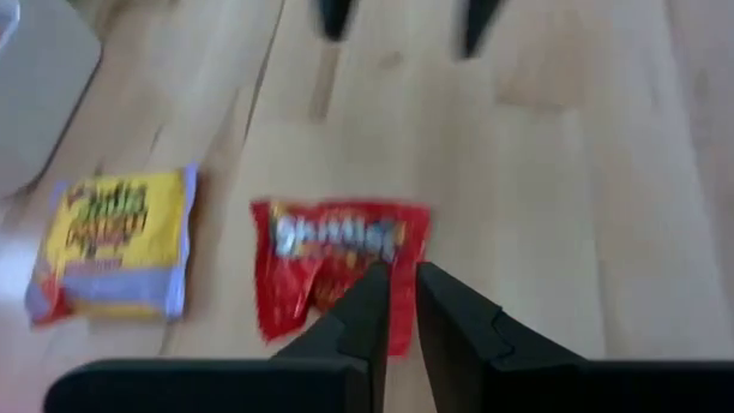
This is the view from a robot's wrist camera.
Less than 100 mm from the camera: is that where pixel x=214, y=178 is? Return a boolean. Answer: false
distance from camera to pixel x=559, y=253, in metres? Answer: 0.167 m
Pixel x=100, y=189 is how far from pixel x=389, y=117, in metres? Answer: 0.155 m
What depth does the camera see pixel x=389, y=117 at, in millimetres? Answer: 207 mm
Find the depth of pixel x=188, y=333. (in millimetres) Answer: 175 mm
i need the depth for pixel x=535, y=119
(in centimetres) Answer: 19.5 cm
